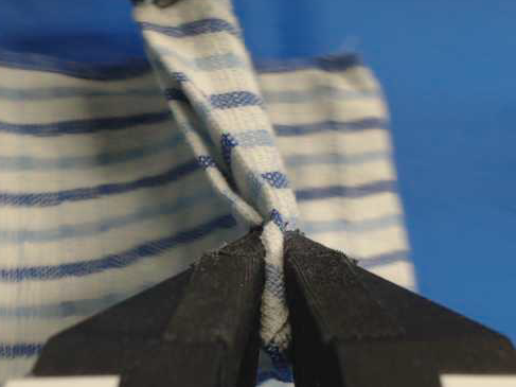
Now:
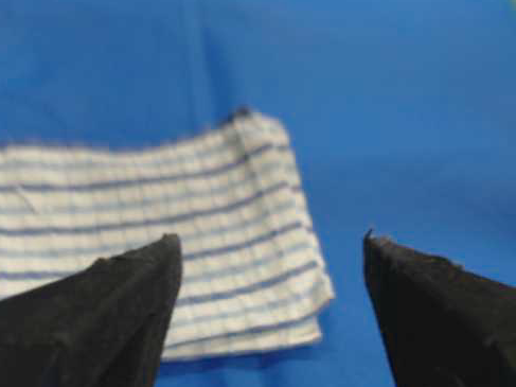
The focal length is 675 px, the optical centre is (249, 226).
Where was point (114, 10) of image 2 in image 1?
out of view
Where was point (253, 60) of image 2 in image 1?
out of view
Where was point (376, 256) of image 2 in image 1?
on the gripper
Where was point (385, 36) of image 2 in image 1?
out of view
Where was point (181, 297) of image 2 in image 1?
hidden
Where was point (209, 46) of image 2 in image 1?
out of view
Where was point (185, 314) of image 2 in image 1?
hidden
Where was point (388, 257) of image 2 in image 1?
on the gripper
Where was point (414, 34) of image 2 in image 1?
out of view
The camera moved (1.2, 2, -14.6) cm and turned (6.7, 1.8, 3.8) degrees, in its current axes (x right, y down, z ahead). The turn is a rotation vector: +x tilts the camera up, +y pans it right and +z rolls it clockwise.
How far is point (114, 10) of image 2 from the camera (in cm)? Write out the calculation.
Match in image 1: out of view, so can't triangulate
Estimated depth ≈ 48.6 cm
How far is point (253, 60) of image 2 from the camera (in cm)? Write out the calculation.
Match in image 1: out of view, so can't triangulate
Estimated depth ≈ 46.7 cm
